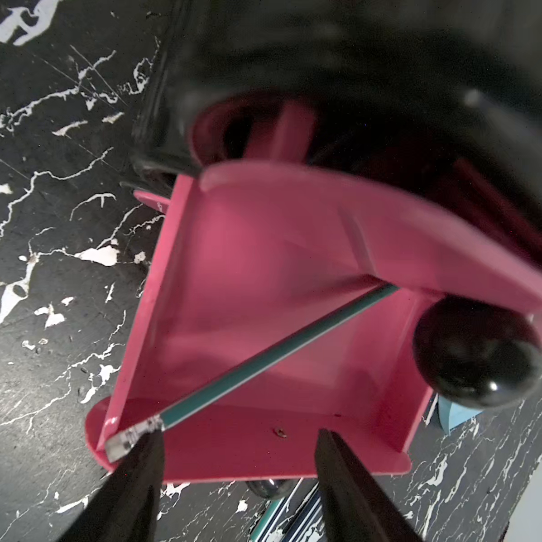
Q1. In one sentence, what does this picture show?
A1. An open pink drawer with a teal, pencil-like stick lying diagonally inside it, with two dark gripper fingers at the bottom edge of the view.

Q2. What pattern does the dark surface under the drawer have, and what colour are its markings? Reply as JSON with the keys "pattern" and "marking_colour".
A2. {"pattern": "marble-like veins", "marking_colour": "white"}

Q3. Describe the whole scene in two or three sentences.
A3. A pink drawer sticks out from a glossy black unit on a dark, white-veined surface, and a thin teal stick with a pale end lies across the inside of the drawer. A shiny black rounded object is at the right, and more thin sticks lie on the surface below the drawer. Two dark gripper fingers reach in from the bottom of the picture.

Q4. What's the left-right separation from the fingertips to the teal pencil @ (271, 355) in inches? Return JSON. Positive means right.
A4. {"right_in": 0.5}

